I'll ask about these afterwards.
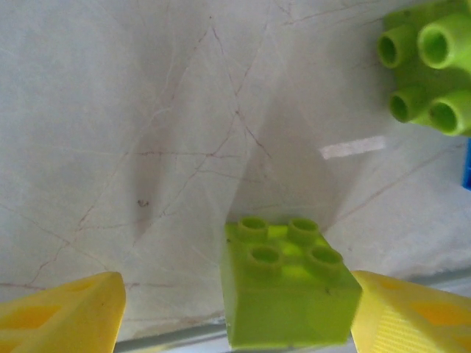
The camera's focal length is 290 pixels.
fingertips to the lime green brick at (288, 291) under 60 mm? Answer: yep
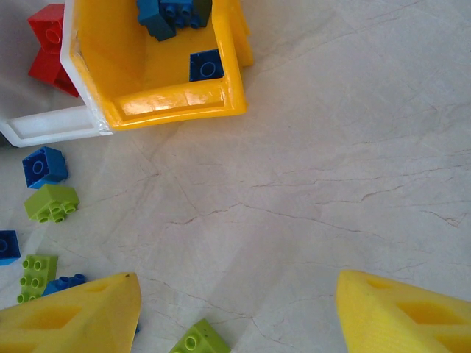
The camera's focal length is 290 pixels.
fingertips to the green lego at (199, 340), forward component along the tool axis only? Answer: The green lego at (199, 340) is 66 mm ahead.
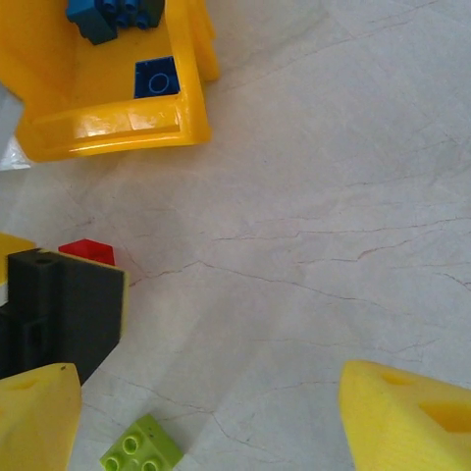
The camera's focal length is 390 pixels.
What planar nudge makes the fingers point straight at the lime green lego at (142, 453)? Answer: Move 34 mm to the left and 124 mm down.
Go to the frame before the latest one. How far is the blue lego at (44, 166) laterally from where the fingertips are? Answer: I'd say 186 mm to the left.
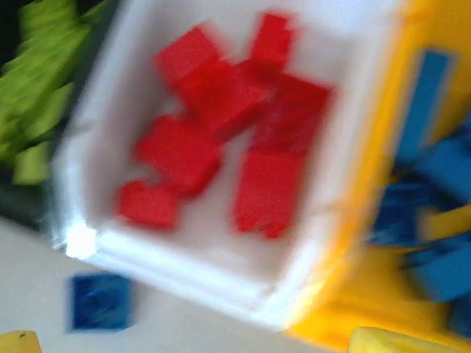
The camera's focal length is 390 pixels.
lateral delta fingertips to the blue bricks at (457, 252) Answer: For the blue bricks at (457, 252): 126 mm to the right.
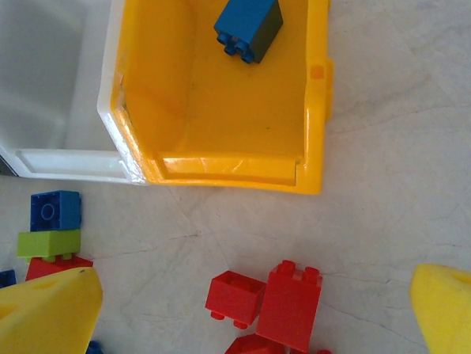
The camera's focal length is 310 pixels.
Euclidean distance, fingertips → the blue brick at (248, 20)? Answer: I'd put it at 181 mm.
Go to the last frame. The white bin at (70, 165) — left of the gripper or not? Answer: yep
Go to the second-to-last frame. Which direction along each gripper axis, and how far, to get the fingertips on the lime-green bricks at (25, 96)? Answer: Roughly 96 mm to the left, 31 mm up and 160 mm forward.
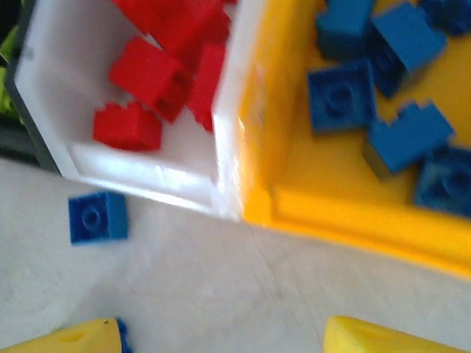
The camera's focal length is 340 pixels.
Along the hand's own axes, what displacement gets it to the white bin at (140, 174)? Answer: Shift 43 mm to the left, 4 mm up and 111 mm forward.
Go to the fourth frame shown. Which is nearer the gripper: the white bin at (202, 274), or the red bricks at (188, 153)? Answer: That's the white bin.
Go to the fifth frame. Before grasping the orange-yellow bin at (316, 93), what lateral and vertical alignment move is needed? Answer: Shift it 31 mm to the right and 37 mm up.
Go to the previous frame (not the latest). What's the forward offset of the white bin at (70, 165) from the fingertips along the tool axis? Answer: Approx. 139 mm.
